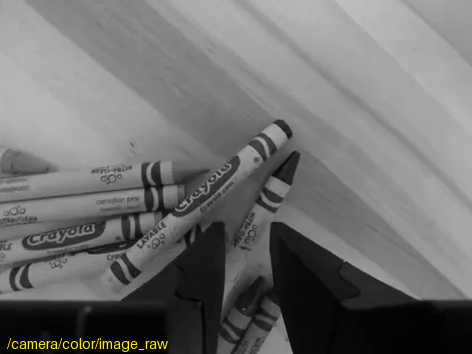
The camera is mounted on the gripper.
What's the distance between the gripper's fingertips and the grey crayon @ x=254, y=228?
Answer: 4 millimetres
